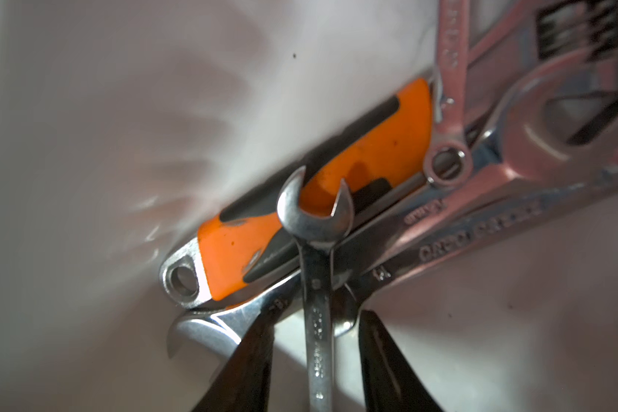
### How big is the sideways gap from the hand to the orange-and-black handle seen at (375, 154), and which way, in centimeters? Roughly is fine.
Best guess: 2 cm right.

### Does the long chrome double open-ended wrench seen at (567, 52) appear on the right-hand side relative to the gripper?
Yes

### What's the camera depth reading for the smaller chrome wrench seen at (316, 232), in centimeters? Roughly is fine.
That's 8 cm.

